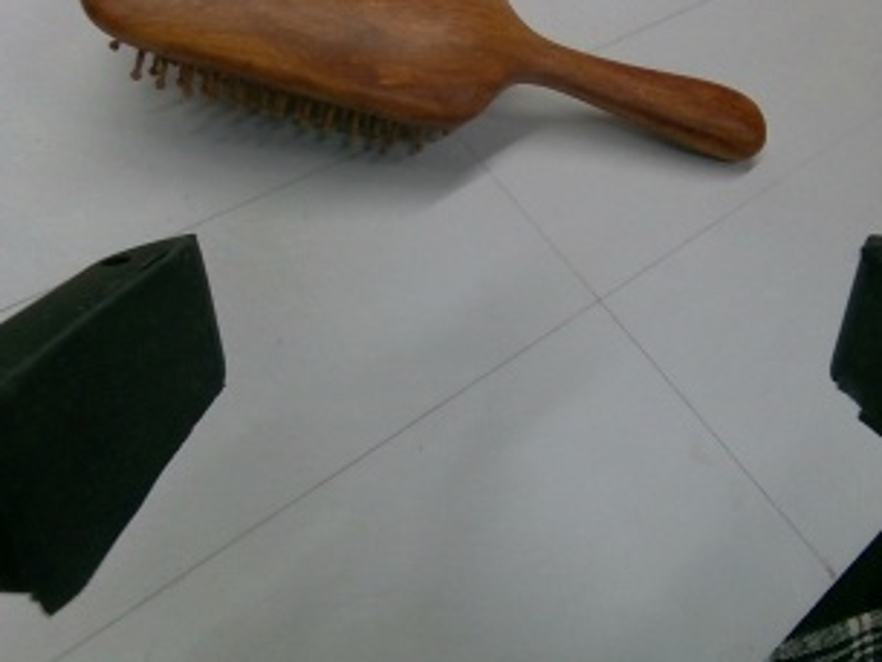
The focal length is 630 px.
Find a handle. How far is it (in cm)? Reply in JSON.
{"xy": [698, 114], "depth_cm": 23.2}
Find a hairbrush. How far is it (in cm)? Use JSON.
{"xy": [374, 53], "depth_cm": 19.3}
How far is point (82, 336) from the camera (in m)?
0.064
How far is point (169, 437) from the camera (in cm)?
7.8
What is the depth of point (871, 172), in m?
0.260
